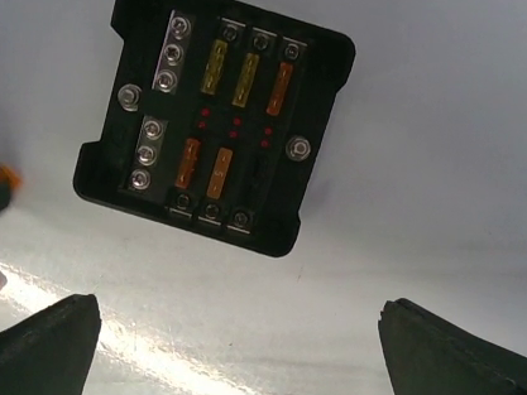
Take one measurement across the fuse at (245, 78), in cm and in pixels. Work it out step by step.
Real size ≈ 2.0 cm
Edges: (237, 106), (254, 53)
Size in the image = √((254 − 237)² + (106 − 53)²) = 56 px
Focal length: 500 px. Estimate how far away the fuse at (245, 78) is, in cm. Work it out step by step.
Distance from the camera = focal length × real size ÷ size in the image = 500 × 2.0 ÷ 56 = 17.9 cm
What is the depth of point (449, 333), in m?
0.111
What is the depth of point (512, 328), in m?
0.229
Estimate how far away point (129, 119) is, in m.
0.196
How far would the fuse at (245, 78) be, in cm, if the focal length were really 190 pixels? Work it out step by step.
Distance from the camera = focal length × real size ÷ size in the image = 190 × 2.0 ÷ 56 = 6.8 cm
